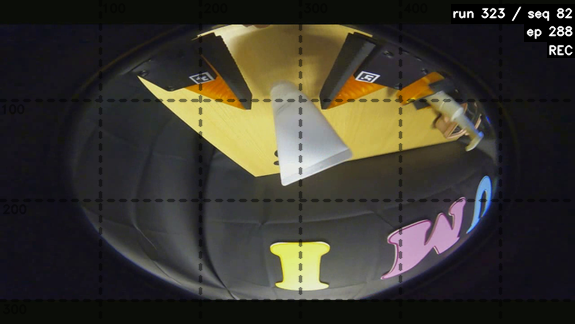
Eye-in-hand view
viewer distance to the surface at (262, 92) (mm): 191
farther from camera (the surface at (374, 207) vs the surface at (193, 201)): surface at (193, 201)
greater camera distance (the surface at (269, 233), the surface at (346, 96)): surface at (269, 233)
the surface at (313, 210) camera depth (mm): 338
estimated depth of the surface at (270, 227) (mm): 331
